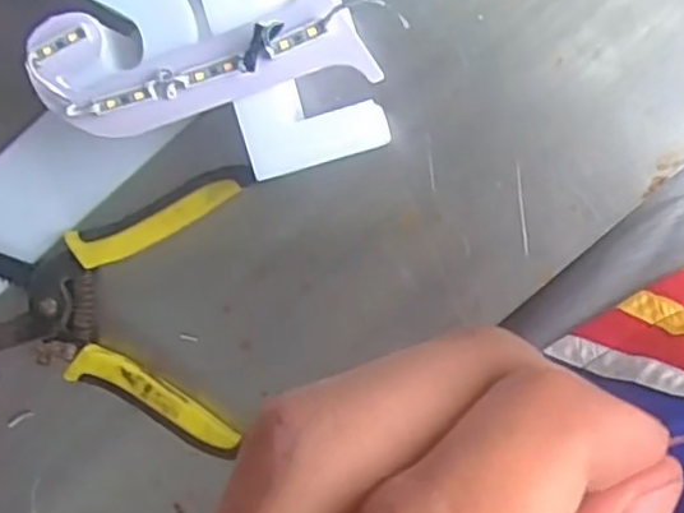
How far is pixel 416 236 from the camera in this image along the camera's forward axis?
1.244 feet

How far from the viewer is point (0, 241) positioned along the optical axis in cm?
39.8

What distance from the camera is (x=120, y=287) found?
39.8 centimetres

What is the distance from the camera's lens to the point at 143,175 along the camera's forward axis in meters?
0.391

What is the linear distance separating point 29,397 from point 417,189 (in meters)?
0.220

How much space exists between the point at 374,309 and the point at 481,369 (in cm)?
28.5

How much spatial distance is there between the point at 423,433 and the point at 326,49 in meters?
0.252

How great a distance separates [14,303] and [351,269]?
0.164m

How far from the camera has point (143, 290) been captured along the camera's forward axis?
0.396 meters

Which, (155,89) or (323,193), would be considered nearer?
(155,89)

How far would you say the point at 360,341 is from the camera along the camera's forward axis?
15.36 inches

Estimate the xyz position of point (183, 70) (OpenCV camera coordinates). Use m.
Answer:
(-0.063, -0.074, 0.329)

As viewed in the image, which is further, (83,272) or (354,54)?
(83,272)

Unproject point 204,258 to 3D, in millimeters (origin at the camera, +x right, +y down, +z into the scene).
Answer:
(-65, 1, 392)

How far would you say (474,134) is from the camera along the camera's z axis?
370 millimetres

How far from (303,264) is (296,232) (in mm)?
16

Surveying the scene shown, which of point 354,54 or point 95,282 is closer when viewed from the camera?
point 354,54

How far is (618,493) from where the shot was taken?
0.101m

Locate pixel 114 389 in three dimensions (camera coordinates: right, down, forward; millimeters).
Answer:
(-108, 63, 395)

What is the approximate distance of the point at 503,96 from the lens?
0.367 meters

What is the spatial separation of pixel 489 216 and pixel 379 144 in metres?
0.060
